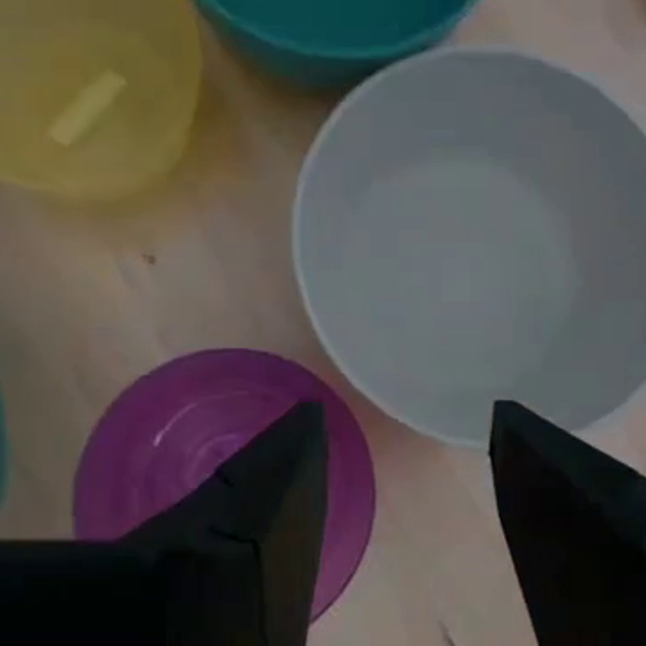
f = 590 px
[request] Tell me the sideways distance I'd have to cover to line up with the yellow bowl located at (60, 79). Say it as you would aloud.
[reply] left six inches
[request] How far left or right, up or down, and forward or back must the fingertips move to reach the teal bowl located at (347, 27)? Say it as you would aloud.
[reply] left zero inches; up four inches; forward nine inches
